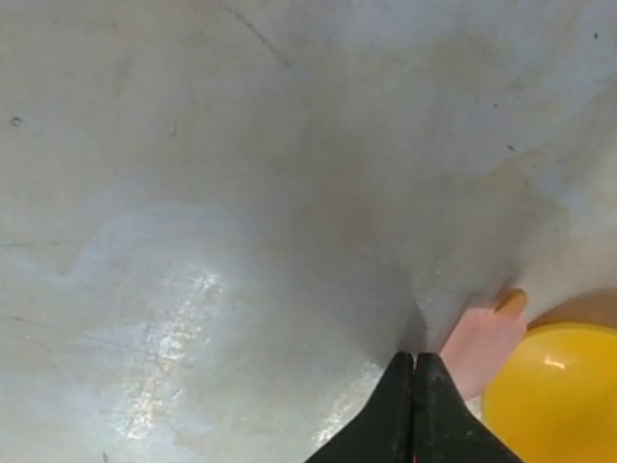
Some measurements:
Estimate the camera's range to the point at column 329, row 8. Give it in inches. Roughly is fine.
That's 4 inches.

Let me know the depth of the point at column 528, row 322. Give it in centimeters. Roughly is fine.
The depth is 15 centimeters.

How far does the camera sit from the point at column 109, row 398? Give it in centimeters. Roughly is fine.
The depth is 13 centimeters.

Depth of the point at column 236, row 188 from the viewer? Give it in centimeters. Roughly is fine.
Somewhere near 11 centimeters.

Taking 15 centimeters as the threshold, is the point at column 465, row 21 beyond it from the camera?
No.

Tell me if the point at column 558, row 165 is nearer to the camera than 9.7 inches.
Yes.

